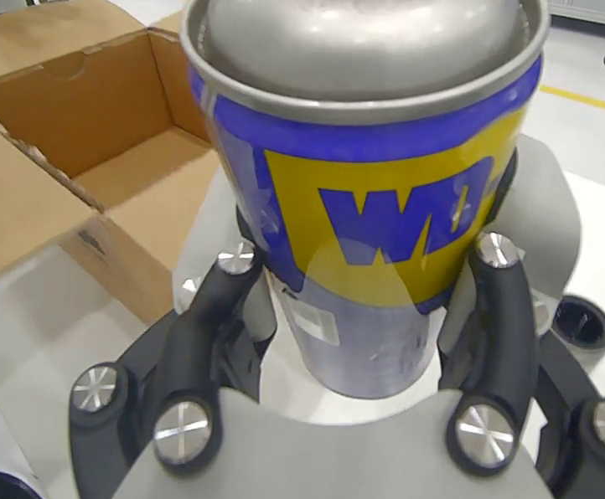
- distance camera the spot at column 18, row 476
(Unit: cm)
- about 63.4 centimetres
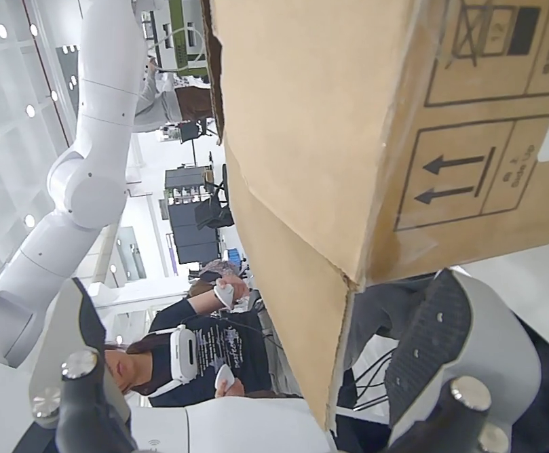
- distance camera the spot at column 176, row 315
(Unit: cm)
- about 104.3 centimetres
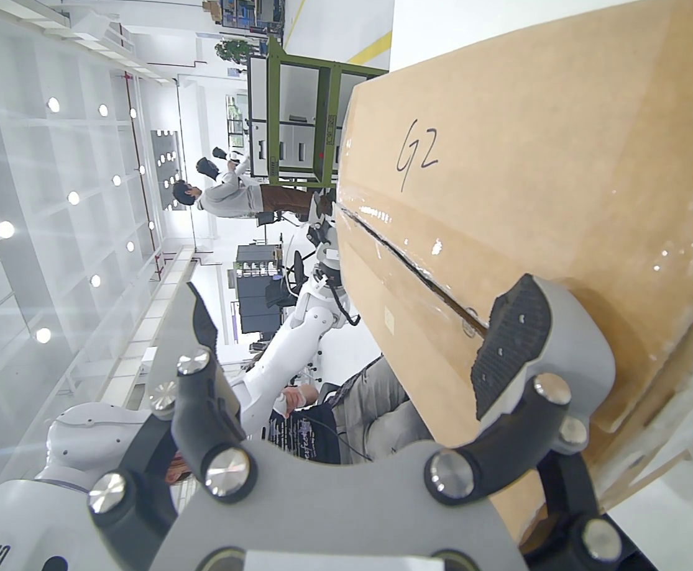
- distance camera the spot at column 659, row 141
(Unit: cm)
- about 6.7 centimetres
